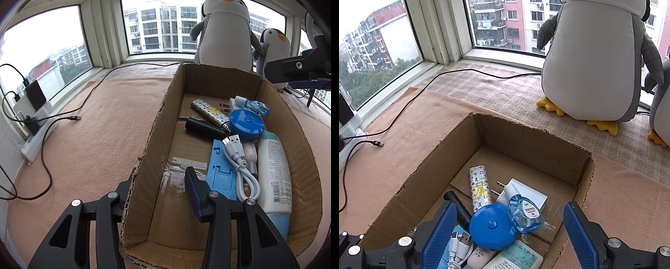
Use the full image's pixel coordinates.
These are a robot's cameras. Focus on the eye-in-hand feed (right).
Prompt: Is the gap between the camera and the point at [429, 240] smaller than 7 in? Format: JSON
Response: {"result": true}

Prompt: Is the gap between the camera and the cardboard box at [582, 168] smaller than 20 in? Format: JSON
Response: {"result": true}

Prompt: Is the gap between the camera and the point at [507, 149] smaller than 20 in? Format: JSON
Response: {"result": true}

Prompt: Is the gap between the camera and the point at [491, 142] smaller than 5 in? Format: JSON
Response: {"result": false}

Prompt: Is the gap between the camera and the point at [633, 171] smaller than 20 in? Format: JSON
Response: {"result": true}

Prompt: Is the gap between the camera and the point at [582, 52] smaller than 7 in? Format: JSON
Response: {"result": false}

